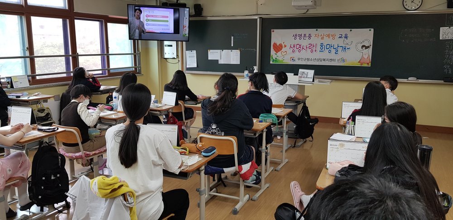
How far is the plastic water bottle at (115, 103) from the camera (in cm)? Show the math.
Opposite edges: (117, 95), (116, 111)
Physical span across the line of sight ~ 22.2 cm
Span in pixels = sqrt((117 - 116)**2 + (111 - 95)**2) = 16 px
Focal length ~ 340 px
Depth = focal length * physical span / span in pixels = 340 * 22.2 / 16 = 471.8 cm
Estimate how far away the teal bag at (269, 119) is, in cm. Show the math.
Opposite edges: (259, 116), (278, 121)
Physical span across the line of sight ~ 22.2 cm
Span in pixels = sqrt((278 - 259)**2 + (121 - 116)**2) = 20 px
Depth = focal length * physical span / span in pixels = 340 * 22.2 / 20 = 377.4 cm
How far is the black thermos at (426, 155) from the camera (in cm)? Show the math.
Opposite edges: (431, 145), (427, 169)
Physical span across the line of sight ~ 14.4 cm
Span in pixels = sqrt((431 - 427)**2 + (169 - 145)**2) = 24 px
Depth = focal length * physical span / span in pixels = 340 * 14.4 / 24 = 204.0 cm
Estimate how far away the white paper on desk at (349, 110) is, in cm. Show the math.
Opposite edges: (341, 105), (361, 105)
Physical span across the line of sight ~ 22.7 cm
Span in pixels = 361 - 341 = 20 px
Depth = focal length * physical span / span in pixels = 340 * 22.7 / 20 = 385.9 cm
